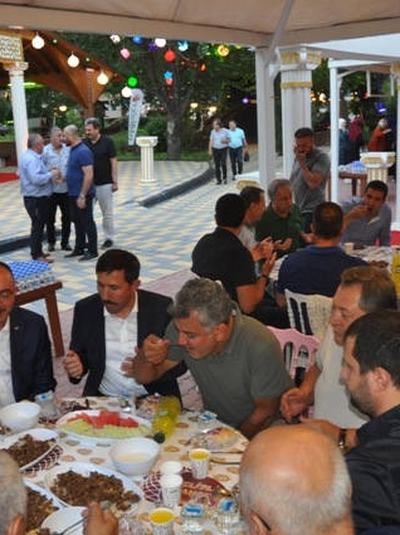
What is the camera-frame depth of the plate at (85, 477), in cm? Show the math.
Edges: (44, 478), (143, 496)
Physical size parallel to the image plane ≈ 29.9 cm
Size in the image = √((143 − 44)² + (496 − 478)²) = 101 px
Focal length ≈ 600 px
Distance from the camera = focal length × physical size / size in the image = 600 × 29.9 / 101 = 177.6 cm
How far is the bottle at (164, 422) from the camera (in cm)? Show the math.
Edges: (173, 396), (157, 442)
Physical size parallel to the image plane ≈ 17.7 cm
Size in the image = √((173 − 157)² + (442 − 396)²) = 49 px
Distance from the camera = focal length × physical size / size in the image = 600 × 17.7 / 49 = 216.7 cm
